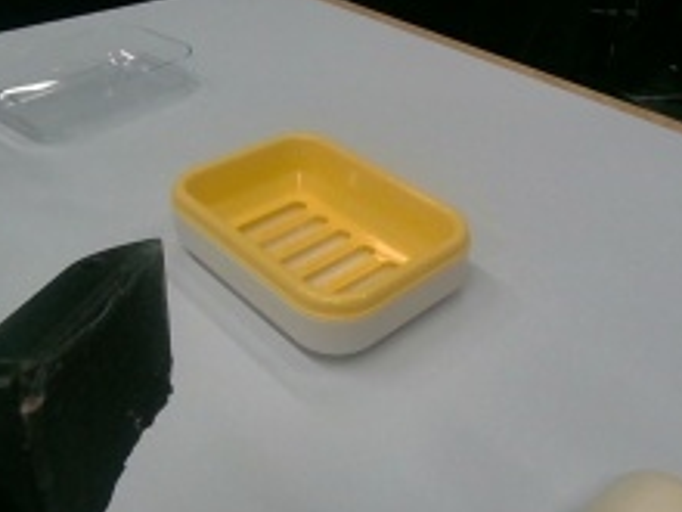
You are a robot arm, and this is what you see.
Input: Distance of the soap dish at (320, 237) from the lens? No need to be exact.
Output: 34 cm
Input: Which is further off, the spot at pixel (311, 79) or the spot at pixel (599, 48)?
Output: the spot at pixel (599, 48)
Input: How far away does the spot at pixel (330, 349) sit from the point where this was shot? No need to be exact.
Output: 27 cm
